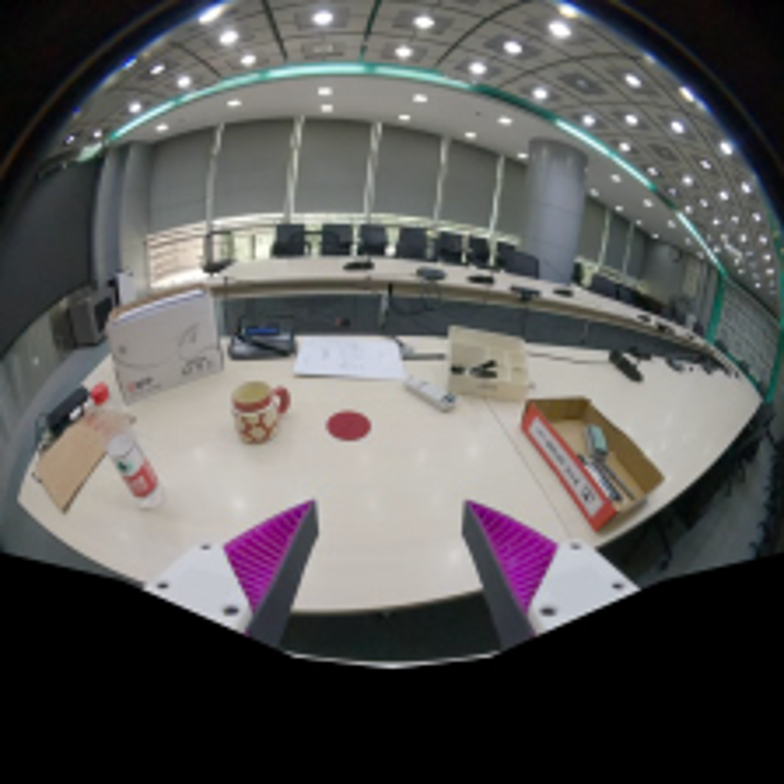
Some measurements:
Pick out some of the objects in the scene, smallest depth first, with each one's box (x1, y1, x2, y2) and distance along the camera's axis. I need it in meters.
1. patterned ceramic mug: [231, 382, 290, 444], 0.506 m
2. white cardboard box: [108, 287, 224, 402], 0.584 m
3. red round coaster: [326, 413, 371, 441], 0.619 m
4. white remote control: [406, 378, 455, 413], 0.692 m
5. beige storage box: [448, 326, 528, 402], 0.813 m
6. white paper sheet: [294, 336, 402, 378], 0.840 m
7. black office chair: [588, 276, 616, 298], 3.366 m
8. black office chair: [504, 252, 539, 280], 3.384 m
9. black office chair: [616, 284, 637, 304], 3.506 m
10. black office chair: [322, 224, 354, 256], 3.997 m
11. black office chair: [203, 231, 234, 276], 3.999 m
12. black office chair: [273, 224, 312, 259], 4.016 m
13. black office chair: [357, 224, 388, 256], 4.720 m
14. black office chair: [396, 228, 427, 259], 4.843 m
15. black office chair: [434, 231, 462, 266], 5.257 m
16. black office chair: [466, 234, 490, 270], 5.599 m
17. black office chair: [494, 242, 518, 270], 5.757 m

